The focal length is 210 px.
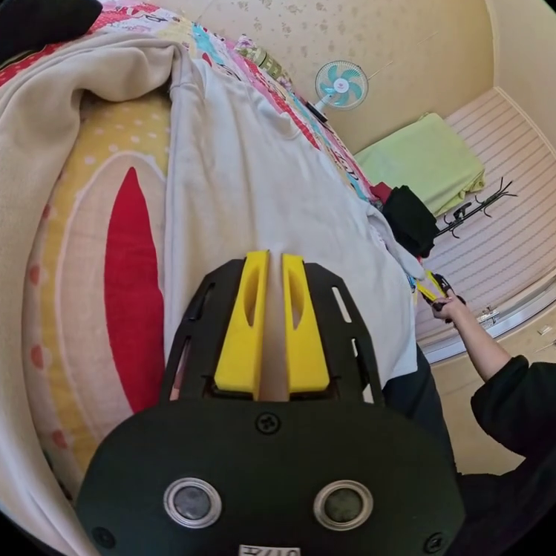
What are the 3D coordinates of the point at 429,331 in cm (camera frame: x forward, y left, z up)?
(229.3, -197.4, -73.6)

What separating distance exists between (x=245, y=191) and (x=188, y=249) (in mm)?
98

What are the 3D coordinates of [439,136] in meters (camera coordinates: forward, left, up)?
(1.630, -1.891, 1.592)

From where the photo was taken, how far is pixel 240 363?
7.0cm

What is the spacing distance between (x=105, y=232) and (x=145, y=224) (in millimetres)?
24

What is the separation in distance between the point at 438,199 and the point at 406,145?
72.8cm

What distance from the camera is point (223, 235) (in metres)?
0.145

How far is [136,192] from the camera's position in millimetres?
105

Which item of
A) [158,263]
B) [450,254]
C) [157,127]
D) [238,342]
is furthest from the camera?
[450,254]

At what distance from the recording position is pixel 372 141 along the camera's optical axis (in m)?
2.060

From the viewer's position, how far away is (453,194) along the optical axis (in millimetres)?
1701

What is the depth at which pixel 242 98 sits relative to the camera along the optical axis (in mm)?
290

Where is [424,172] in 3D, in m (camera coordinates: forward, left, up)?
(1.775, -1.626, 1.119)

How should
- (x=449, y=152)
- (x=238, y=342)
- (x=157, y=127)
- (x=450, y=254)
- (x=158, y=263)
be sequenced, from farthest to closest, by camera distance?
(x=450, y=254)
(x=449, y=152)
(x=157, y=127)
(x=158, y=263)
(x=238, y=342)

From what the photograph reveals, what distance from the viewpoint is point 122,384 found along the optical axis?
0.067 m

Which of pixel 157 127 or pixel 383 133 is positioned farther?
pixel 383 133

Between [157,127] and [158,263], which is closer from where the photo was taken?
[158,263]

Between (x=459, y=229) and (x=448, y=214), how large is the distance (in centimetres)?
21.2

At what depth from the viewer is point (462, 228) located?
5.974ft

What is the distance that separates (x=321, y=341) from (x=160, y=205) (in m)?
0.121

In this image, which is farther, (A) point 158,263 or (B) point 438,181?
(B) point 438,181

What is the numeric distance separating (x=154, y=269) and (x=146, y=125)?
13.7 cm

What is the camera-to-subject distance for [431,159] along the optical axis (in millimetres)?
1713
